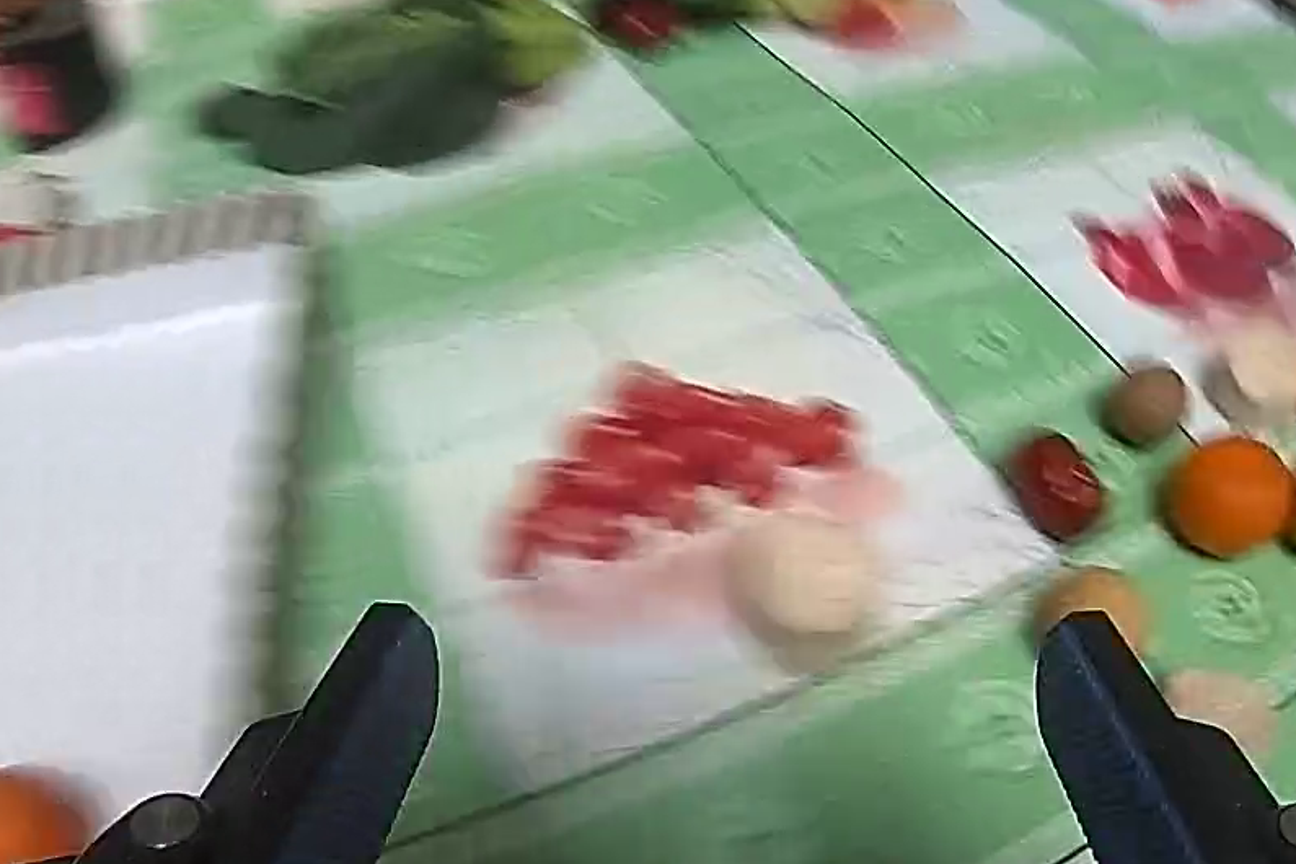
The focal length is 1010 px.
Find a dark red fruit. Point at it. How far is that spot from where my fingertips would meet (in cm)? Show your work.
Where the fingertips would meet: at (731, 642), depth ≈ 13.1 cm
Dark red fruit: at (1058, 476), depth ≈ 22.3 cm
Forward = object depth − fingertip depth = 22.3 − 13.1 = 9.2 cm
Right of the fingertips ≈ 7.5 cm
Down from the fingertips ≈ -1.3 cm
Distance = √(forward² + right² + down²) = √(9.2² + 7.5² + (-1.3)²) = 11.9 cm
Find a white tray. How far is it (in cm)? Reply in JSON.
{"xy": [15, 460], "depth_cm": 23.4}
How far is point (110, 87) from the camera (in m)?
0.37
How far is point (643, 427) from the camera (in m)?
0.25
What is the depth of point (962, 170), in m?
0.34
